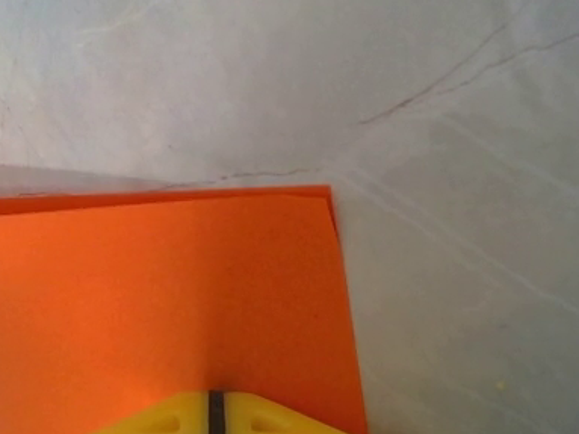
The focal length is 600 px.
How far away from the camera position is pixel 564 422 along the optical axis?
71mm

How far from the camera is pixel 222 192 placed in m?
0.079

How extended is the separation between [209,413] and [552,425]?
0.042 m

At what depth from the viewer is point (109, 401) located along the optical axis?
0.101 metres

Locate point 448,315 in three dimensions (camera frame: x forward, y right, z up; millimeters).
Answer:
(72, 18, -11)

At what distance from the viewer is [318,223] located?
0.074 meters

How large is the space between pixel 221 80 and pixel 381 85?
20 millimetres

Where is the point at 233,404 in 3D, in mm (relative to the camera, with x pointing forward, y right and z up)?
(85, -8, -27)

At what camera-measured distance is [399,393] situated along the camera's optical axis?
3.11 inches

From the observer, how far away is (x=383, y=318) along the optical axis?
76 millimetres

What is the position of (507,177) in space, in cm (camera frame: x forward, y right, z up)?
(6.4, 2.2, 0.4)

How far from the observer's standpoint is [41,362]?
0.104 metres

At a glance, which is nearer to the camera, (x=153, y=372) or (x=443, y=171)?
(x=443, y=171)

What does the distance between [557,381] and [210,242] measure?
0.144ft

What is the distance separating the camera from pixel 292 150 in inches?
2.87

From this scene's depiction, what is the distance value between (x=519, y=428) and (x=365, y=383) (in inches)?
0.72

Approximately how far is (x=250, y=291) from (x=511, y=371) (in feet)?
0.108

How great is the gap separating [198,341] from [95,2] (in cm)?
5.0

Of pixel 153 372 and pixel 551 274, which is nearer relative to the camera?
pixel 551 274

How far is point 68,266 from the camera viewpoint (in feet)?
0.304
